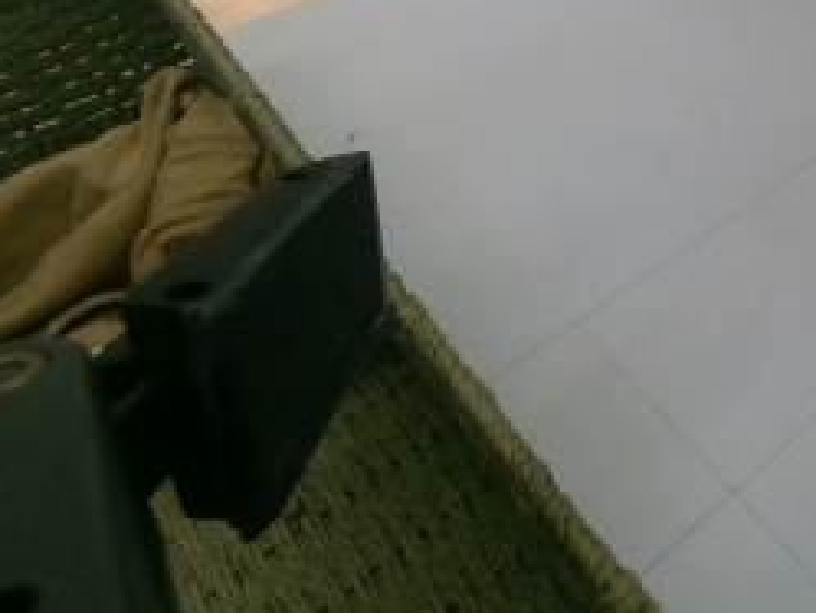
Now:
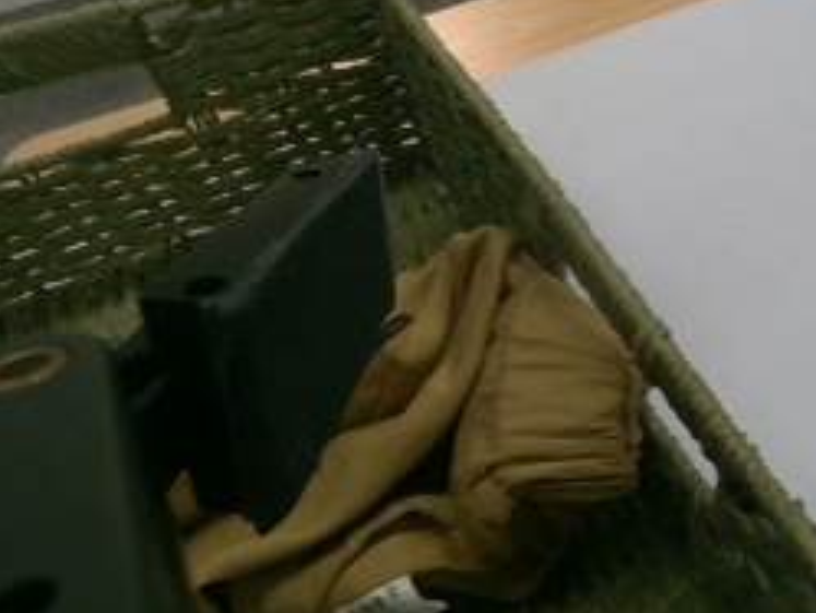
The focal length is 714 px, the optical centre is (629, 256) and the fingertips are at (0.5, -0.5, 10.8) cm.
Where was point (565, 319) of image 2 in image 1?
[219, 121]
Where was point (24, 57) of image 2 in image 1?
out of view
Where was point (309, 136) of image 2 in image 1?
[76, 57]
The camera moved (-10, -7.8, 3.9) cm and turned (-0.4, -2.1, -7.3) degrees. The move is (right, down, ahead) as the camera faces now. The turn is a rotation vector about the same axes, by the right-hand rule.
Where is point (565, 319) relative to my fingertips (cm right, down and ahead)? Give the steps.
In image 1: (219, 121)
Lens distortion: small
With the camera's turn undone = (219, 121) rotated by (0.4, 2.1, 7.3) degrees = (273, 70)
Disparity in x = 273 − 565 = -292 px
Pixels from centre = 273 − 629 = -356 px
Depth = (focal length × move right − pixels from centre × move ahead) ÷ disparity = (714 × (-10) − (-356) × 3.9) ÷ (-292) = (-7140 − (-1388.4)) ÷ (-292) = -5751.6 ÷ (-292) = 19.7 cm
Right of the camera = (x − centre x) × depth ÷ focal length = (565 − 629) × 19.7 ÷ 714 = -1.8 cm
Down from the camera = (y − centre y) × depth ÷ focal length = (319 − 256) × 19.7 ÷ 714 = 1.7 cm
From the fingertips = (right, down, depth) − fingertips = (-1.8, 1.7, 19.7) − (0.5, -0.5, 10.8) = (-2.3, 2.2, 8.9) cm
Would closing now pinch that exact spot? no
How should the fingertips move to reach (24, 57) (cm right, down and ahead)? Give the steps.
In image 1: out of view, so can't triangulate
Depth ≈ 23.0 cm
Right of the camera ≈ -19.7 cm
Down from the camera ≈ -6.5 cm
From the fingertips = (right, down, depth) − fingertips = (-19.7, -6.5, 23.0) − (0.5, -0.5, 10.8) = (-20.2, -6.0, 12.2) cm
Would closing now pinch that exact spot? no
